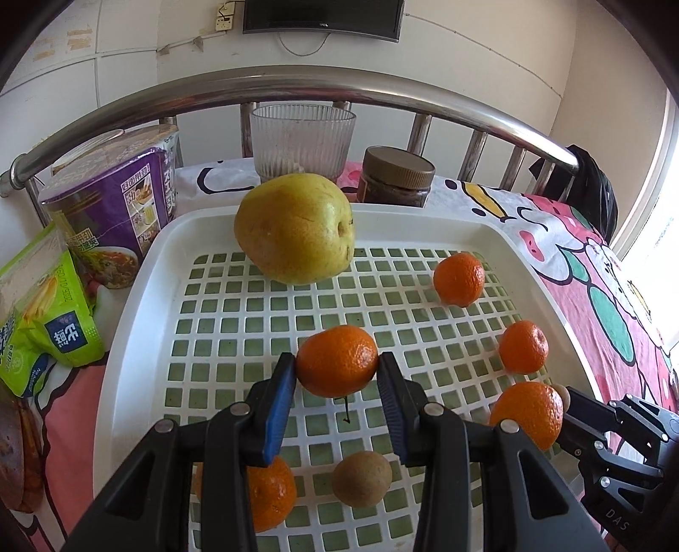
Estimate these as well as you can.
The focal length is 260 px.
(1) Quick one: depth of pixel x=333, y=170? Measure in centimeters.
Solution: 20.0 cm
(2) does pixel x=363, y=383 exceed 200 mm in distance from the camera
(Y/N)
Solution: N
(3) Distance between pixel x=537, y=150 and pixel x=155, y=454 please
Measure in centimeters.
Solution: 70.9 cm
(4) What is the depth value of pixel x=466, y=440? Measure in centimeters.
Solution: 6.1 cm
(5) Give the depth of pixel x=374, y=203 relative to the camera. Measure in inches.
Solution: 9.2 in
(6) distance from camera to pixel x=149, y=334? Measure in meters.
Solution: 0.124 m
